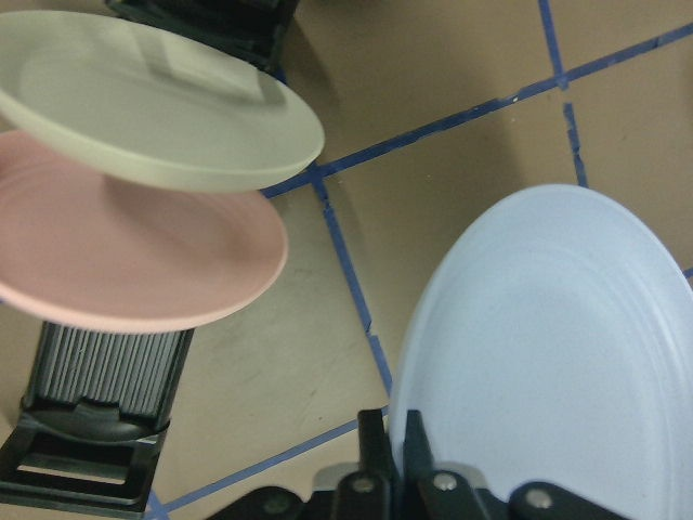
Q: ok so point (x=499, y=334) and point (x=94, y=434), which one is further away from the camera in this shot
A: point (x=94, y=434)
Q: ok so point (x=514, y=145) and point (x=48, y=254), which one is further away from the camera in this shot
A: point (x=514, y=145)
Q: ok so point (x=429, y=428) and point (x=649, y=329), which one is further away from the camera in this shot
A: point (x=649, y=329)
Q: For this image, is point (x=327, y=484) less than 0.2 meters away from the camera?
A: Yes
Q: Please give distance of point (x=649, y=329) from point (x=94, y=434). (in metres) Number only.
A: 0.394
Q: How far is point (x=499, y=334) located from point (x=514, y=145)? (in metres) Number only.
A: 0.313
